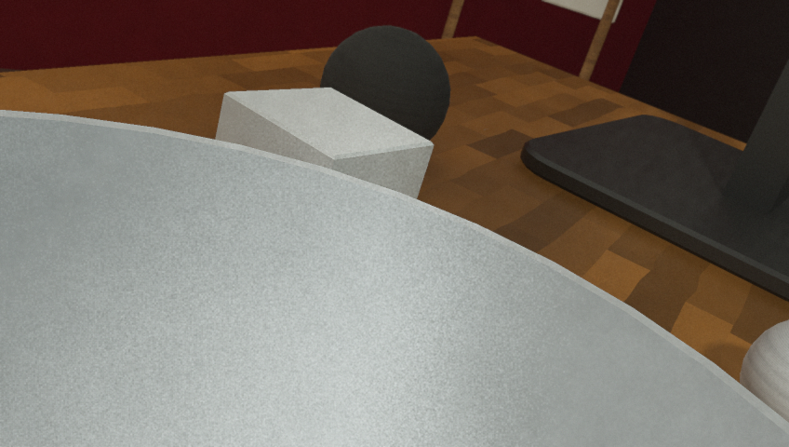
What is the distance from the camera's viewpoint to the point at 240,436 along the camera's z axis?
148 mm

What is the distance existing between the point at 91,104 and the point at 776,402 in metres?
0.26

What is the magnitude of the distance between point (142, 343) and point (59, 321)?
15 millimetres

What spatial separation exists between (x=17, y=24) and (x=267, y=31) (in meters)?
0.83

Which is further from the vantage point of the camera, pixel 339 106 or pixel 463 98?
pixel 463 98

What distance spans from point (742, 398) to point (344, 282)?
73 mm

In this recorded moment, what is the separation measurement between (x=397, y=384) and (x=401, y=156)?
6.4 cm

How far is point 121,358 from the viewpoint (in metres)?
0.15

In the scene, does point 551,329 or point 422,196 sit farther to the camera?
point 422,196

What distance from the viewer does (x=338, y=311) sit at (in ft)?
0.51

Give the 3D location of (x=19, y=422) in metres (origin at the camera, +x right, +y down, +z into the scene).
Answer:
(-0.065, 0.034, 0.136)

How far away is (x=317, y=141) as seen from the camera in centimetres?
18.0

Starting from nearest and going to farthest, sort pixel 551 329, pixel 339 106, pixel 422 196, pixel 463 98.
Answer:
pixel 551 329
pixel 339 106
pixel 422 196
pixel 463 98

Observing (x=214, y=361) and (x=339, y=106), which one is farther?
(x=339, y=106)

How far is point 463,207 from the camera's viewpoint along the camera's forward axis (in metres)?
0.33

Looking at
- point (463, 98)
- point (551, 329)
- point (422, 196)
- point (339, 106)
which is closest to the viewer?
point (551, 329)

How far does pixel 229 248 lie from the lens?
15.4cm

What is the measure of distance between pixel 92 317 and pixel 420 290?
0.06 m

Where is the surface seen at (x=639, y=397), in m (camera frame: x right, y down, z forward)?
(0.041, 0.029, 0.132)

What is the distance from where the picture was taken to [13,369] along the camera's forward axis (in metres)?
0.14

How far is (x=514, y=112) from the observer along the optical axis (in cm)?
49.6

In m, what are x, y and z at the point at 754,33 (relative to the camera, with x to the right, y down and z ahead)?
(1.590, -0.837, 3.477)

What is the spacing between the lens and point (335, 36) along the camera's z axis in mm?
3026
